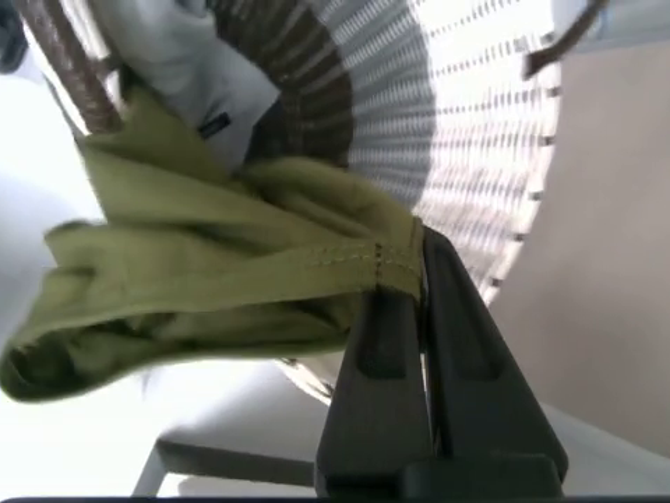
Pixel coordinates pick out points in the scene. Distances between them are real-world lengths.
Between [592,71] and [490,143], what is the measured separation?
0.751 metres

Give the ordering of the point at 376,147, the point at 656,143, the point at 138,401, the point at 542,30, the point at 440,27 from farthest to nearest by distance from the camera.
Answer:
the point at 656,143 > the point at 138,401 > the point at 376,147 > the point at 440,27 > the point at 542,30

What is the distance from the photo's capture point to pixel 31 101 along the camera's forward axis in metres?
0.580

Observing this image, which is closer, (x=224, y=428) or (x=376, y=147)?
(x=376, y=147)

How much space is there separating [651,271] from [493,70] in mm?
587

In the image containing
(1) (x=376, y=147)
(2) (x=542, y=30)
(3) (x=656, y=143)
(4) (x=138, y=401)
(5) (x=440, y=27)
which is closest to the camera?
(2) (x=542, y=30)

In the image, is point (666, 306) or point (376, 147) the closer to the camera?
point (376, 147)

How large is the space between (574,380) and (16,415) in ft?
2.830

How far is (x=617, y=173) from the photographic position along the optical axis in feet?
2.758

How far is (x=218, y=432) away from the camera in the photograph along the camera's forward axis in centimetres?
75.5

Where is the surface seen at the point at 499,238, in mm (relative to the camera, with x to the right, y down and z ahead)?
(138, -11, 371)

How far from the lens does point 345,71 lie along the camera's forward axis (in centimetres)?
56.4

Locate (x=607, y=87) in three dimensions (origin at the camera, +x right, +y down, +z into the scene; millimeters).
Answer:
(579, -349, 910)

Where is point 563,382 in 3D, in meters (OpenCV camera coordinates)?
(0.422, 0.241, 0.802)

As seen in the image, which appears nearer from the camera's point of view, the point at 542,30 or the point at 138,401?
the point at 542,30

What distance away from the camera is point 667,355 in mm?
692

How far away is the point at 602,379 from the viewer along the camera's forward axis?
0.755 meters

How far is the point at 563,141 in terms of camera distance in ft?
3.074

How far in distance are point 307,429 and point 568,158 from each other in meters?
0.765

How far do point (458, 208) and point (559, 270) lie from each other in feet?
1.846

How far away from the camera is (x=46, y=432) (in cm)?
63.1

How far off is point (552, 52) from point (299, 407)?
0.699 metres

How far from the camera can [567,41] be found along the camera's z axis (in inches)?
12.54
